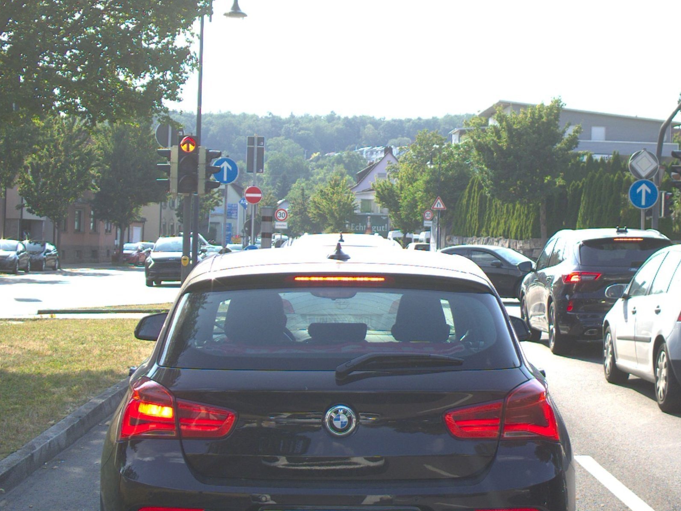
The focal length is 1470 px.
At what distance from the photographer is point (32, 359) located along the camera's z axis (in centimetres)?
1646

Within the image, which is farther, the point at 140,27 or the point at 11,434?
the point at 140,27

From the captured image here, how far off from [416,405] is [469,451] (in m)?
0.23

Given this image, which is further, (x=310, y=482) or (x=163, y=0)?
(x=163, y=0)

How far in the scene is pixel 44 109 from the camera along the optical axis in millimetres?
16140

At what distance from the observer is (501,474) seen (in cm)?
487

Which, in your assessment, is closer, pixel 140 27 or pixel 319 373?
pixel 319 373

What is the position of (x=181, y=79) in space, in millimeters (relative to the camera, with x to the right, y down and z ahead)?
(-1913, -2101, 17679)

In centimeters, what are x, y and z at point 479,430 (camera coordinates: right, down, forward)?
(47, 58, 493)

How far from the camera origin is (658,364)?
43.4 ft

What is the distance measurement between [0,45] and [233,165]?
17.5 meters

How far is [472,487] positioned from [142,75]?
14.0 meters

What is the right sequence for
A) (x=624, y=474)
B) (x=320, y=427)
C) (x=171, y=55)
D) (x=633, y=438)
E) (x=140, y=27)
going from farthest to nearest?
(x=140, y=27)
(x=171, y=55)
(x=633, y=438)
(x=624, y=474)
(x=320, y=427)

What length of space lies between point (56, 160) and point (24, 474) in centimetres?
6900

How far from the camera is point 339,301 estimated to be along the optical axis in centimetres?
516

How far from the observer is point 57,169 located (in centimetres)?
7639

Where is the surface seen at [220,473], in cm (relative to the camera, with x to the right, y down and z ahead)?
(-40, 72, 488)

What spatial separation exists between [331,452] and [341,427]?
0.10 m

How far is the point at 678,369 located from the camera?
12.4 metres

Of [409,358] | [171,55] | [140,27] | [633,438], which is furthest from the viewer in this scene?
[140,27]

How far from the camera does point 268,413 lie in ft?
16.3

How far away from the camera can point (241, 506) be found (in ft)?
15.7

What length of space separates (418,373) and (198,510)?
33.8 inches
